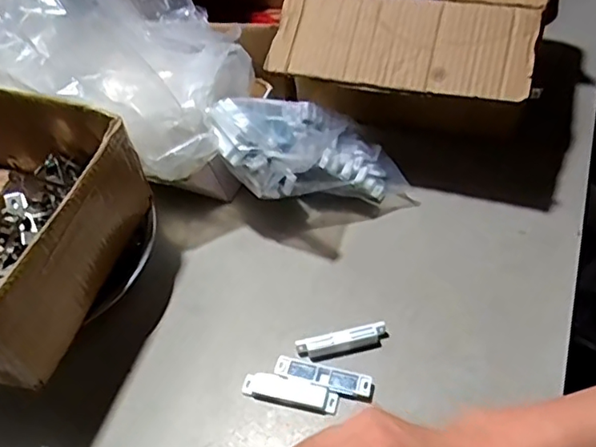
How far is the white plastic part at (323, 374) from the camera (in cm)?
56.8
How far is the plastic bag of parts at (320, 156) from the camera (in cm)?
68.3
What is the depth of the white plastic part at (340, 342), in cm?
58.5
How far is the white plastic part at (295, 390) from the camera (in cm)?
55.8
